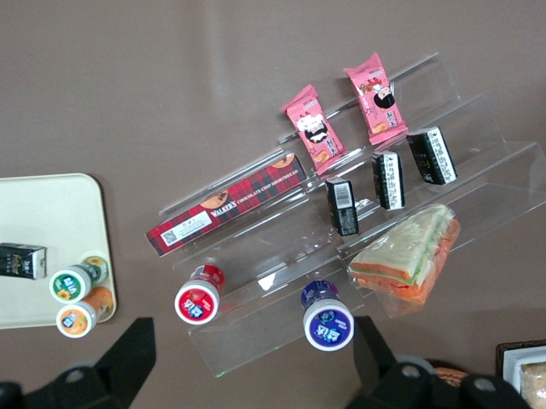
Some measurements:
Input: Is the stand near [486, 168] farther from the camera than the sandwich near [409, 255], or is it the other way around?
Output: the stand
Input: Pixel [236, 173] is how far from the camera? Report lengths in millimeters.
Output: approx. 573 mm
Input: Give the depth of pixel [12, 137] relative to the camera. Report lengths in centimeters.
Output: approx. 56.8 cm
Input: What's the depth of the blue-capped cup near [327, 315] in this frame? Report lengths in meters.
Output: approx. 0.366 m
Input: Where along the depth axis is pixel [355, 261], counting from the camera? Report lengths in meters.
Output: approx. 0.417 m
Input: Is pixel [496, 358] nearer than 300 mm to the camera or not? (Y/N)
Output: N
